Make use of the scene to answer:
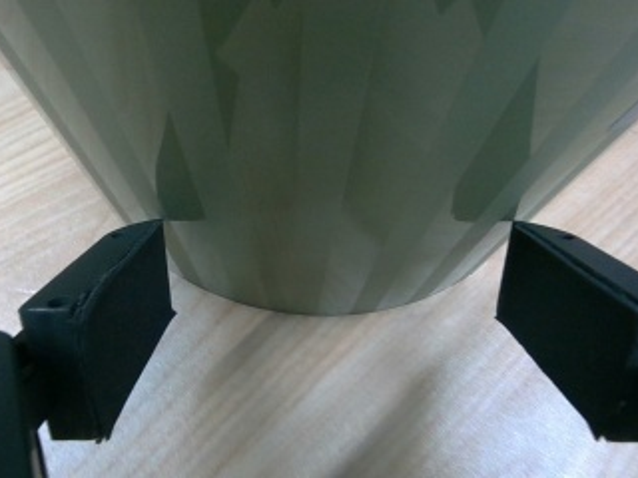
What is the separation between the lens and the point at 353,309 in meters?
0.123

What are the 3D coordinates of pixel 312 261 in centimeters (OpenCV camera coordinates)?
(-0.2, 0.5, 8.8)

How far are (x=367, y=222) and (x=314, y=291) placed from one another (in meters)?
0.029

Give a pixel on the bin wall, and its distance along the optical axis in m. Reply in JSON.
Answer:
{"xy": [327, 150], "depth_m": 0.070}

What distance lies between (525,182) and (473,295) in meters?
0.061

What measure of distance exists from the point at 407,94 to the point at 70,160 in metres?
0.136

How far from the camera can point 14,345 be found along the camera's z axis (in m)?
0.062

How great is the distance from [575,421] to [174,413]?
10.5cm

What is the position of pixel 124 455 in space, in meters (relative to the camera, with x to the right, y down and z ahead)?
(-0.048, 0.053, 0.103)

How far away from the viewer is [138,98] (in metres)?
0.067

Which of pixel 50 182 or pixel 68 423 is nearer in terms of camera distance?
pixel 68 423

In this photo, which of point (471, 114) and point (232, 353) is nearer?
point (471, 114)

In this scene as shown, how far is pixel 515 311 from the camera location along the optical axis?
9.3 cm

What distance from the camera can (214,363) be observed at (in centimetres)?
11.7

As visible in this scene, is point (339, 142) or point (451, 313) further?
point (451, 313)

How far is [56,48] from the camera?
2.50 inches

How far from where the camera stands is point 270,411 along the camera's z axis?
111mm

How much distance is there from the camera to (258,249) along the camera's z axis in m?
0.087
